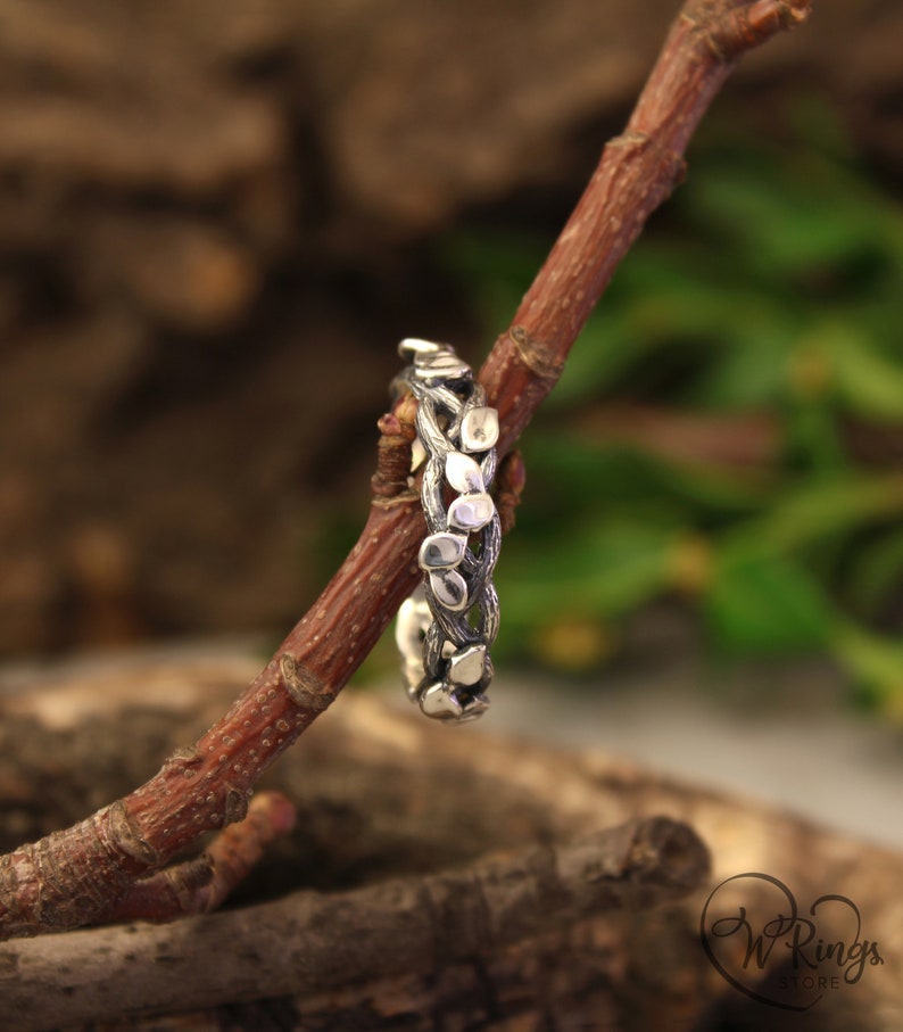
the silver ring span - 21 mm.
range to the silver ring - 100 mm.
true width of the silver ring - 4 mm.
